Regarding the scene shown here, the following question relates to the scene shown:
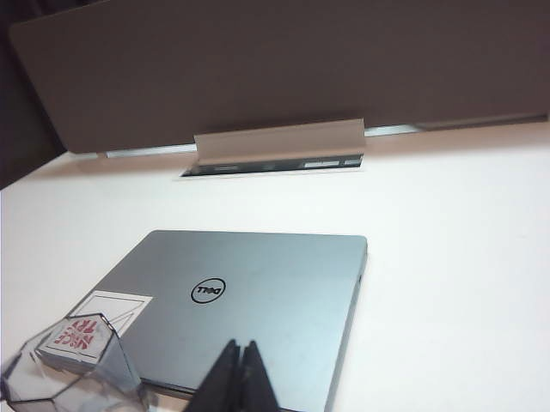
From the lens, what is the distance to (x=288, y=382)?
322mm

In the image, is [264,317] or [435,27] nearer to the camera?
[264,317]

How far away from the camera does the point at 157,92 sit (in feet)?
2.78

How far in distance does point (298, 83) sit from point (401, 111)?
0.20 metres

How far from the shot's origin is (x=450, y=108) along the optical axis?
0.71 metres

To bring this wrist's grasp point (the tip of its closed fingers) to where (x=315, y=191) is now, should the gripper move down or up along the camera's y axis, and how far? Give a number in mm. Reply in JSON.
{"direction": "up", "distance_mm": 58}

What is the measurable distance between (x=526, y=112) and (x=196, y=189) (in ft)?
1.98

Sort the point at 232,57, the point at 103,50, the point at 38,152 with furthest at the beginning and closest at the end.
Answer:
the point at 38,152
the point at 103,50
the point at 232,57

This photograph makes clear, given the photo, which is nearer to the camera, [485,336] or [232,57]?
[485,336]

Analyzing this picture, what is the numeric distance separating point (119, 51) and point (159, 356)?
67.1 cm

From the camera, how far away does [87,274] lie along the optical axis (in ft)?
1.85

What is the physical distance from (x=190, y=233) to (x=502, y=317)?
0.39 m

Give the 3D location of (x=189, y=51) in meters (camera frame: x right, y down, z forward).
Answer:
(-0.178, -0.300, 0.770)

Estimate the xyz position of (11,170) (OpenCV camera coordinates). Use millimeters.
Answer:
(-764, -98, 1116)

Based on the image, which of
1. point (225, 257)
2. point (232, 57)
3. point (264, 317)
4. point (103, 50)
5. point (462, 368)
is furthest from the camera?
point (103, 50)

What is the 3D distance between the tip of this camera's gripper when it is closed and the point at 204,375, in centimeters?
28.1

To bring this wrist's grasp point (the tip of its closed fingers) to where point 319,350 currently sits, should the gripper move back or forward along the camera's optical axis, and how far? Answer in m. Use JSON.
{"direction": "forward", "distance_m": 0.245}

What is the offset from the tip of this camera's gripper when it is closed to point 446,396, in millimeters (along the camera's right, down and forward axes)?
(138, 112, 210)

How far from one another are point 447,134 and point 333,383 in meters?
0.56

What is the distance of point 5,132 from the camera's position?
111.5 centimetres

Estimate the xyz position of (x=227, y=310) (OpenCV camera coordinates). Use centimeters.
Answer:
(-5.5, 11.0, 40.7)

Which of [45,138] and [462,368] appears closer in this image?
[462,368]

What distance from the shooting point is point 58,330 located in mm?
326

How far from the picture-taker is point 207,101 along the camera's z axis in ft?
2.72

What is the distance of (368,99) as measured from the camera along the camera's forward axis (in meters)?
0.73

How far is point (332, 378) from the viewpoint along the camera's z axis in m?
0.32

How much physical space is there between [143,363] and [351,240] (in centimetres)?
25.8
